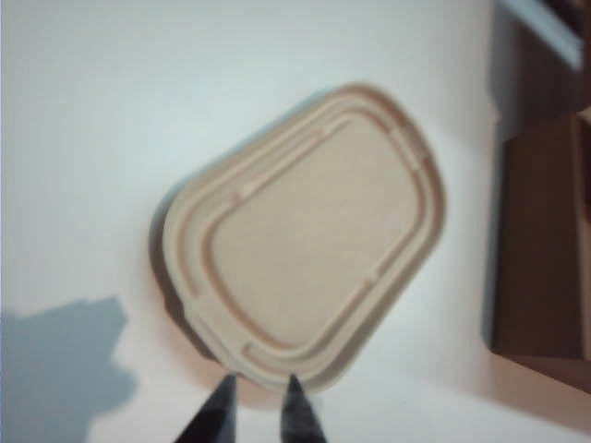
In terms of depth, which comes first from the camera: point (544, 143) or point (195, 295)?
Point (195, 295).
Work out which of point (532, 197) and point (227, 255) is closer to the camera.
Point (227, 255).
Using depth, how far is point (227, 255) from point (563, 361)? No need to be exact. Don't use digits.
Twenty-three centimetres.
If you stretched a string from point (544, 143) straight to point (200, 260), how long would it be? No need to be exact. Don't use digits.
Twenty-nine centimetres.
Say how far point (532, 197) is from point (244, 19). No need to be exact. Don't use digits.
Twenty-five centimetres.
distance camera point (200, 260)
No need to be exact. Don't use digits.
Twenty centimetres.
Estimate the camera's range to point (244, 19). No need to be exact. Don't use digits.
Twenty-five centimetres.
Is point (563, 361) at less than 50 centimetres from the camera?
Yep.
